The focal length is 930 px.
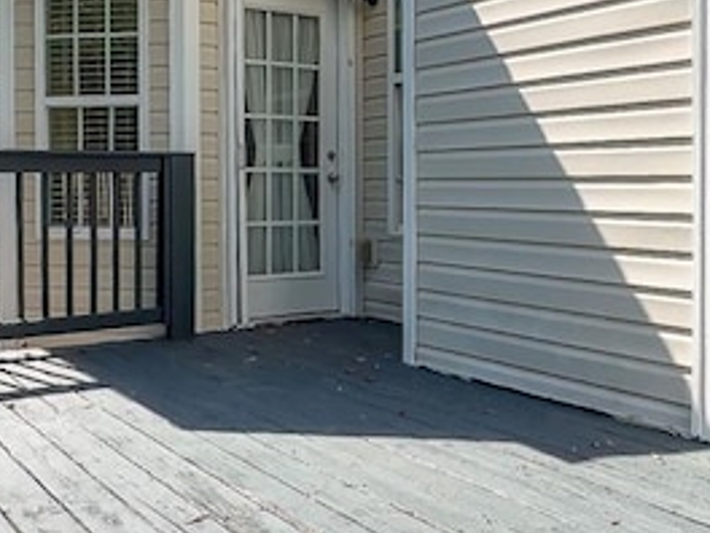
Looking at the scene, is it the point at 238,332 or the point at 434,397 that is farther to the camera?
the point at 238,332

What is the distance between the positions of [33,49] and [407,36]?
2.24 meters

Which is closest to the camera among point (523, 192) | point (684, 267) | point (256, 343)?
point (684, 267)

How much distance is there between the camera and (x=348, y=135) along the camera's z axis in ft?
17.7

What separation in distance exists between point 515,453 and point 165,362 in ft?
6.31

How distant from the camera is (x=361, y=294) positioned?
18.0 feet

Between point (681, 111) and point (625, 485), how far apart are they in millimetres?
1157

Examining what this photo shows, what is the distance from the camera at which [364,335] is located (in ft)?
16.0

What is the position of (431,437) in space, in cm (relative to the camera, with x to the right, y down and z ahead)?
(25, 53, 296)

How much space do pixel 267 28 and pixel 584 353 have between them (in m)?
2.84

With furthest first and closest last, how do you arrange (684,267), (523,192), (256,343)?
(256,343), (523,192), (684,267)

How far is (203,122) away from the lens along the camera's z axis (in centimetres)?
492

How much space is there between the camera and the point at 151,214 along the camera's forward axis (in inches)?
194

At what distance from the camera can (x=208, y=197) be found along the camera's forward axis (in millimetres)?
5000

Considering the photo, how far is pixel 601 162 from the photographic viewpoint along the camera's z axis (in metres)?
3.13

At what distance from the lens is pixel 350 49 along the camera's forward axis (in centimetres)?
538

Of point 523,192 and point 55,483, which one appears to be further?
point 523,192

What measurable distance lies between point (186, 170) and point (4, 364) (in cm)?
126

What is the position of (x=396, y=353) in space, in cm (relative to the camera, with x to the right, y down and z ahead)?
(20, 40, 434)

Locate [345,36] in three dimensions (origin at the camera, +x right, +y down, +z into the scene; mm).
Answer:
(-51, -1363, 5382)

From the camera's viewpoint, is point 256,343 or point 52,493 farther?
point 256,343

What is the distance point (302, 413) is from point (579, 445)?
3.17 ft

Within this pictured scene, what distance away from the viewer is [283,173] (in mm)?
5279
